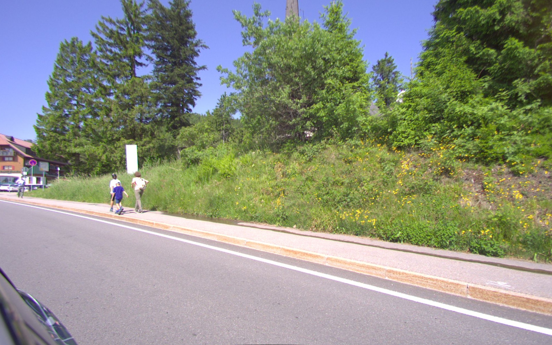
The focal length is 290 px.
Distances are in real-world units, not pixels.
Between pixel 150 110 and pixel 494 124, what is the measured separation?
106 feet

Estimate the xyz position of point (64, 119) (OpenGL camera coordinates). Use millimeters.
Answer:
(-26255, 6463, -36348)

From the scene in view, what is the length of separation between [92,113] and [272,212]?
3197 cm

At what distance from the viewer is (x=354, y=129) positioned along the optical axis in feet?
33.6

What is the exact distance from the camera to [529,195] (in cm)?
591

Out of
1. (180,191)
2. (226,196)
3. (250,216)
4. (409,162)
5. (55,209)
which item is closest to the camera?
(409,162)

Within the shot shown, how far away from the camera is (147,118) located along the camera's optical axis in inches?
1326

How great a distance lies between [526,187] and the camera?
6222 millimetres

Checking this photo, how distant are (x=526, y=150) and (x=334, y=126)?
5.75m

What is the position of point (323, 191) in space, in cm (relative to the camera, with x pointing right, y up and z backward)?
(155, -60, -866)

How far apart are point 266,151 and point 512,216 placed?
9.61 metres

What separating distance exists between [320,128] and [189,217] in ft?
21.6

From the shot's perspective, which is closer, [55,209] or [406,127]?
[406,127]

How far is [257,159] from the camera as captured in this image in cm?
1313

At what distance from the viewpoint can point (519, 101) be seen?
8.17 m

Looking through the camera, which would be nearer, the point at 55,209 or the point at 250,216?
the point at 250,216

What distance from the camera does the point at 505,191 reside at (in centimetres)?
628

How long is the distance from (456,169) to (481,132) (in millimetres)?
1520

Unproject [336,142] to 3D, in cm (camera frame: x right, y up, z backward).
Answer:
(249, 110, -1106)

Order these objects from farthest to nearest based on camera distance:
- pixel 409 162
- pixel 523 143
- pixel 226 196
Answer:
pixel 226 196
pixel 409 162
pixel 523 143

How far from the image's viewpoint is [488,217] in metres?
5.80

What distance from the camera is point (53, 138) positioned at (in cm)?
3354

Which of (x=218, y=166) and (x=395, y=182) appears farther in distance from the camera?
(x=218, y=166)
